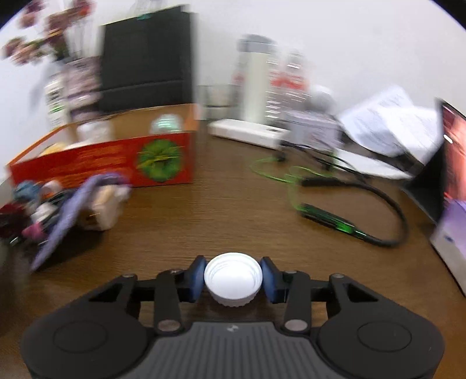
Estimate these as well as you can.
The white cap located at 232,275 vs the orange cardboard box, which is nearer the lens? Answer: the white cap
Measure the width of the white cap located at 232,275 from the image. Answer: 1.3 inches
